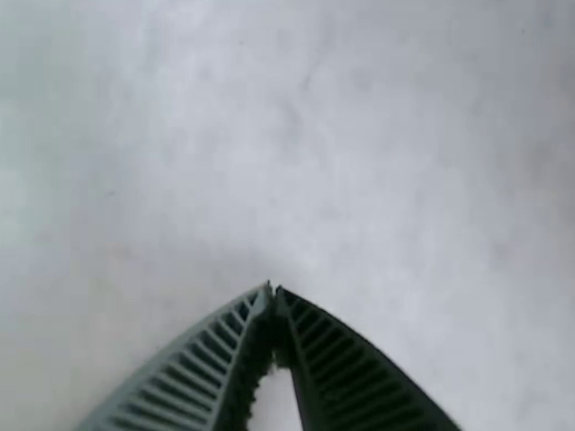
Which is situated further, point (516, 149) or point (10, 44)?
point (10, 44)

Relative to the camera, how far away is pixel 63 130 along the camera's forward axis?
15.3 centimetres

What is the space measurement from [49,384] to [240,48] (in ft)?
0.36

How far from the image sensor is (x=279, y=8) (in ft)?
0.50

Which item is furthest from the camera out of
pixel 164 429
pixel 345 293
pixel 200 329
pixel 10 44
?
pixel 10 44

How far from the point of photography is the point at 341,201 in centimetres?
13.9

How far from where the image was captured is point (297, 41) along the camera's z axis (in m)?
0.15

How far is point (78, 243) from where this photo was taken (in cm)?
14.7

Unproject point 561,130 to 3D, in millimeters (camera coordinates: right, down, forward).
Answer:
(74, -23, 134)

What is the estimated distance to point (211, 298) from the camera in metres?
0.14

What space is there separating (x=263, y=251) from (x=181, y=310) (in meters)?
0.03

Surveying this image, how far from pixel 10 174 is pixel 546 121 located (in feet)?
0.51

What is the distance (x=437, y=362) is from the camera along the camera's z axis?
12.8cm

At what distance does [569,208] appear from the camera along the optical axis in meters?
0.13

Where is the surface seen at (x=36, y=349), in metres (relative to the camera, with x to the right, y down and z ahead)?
(-0.070, 0.037, 0.143)

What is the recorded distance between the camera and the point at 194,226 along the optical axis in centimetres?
14.3

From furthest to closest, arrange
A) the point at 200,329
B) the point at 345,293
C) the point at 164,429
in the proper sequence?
1. the point at 345,293
2. the point at 200,329
3. the point at 164,429

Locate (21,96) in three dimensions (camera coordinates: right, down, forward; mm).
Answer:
(-82, -37, 157)

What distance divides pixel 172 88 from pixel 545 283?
0.12 metres

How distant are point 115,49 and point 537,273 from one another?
5.42 inches

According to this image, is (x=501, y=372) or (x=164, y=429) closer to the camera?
(x=164, y=429)

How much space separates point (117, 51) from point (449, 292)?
12.1cm

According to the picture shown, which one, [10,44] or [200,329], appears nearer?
[200,329]
